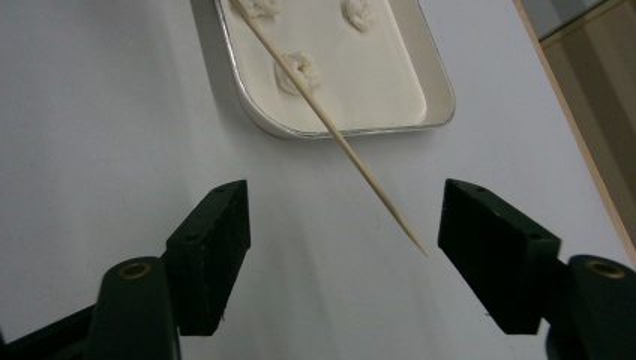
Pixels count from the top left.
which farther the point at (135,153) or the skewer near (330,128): The skewer near (330,128)
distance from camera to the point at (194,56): 0.147 m
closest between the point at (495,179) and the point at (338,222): The point at (338,222)
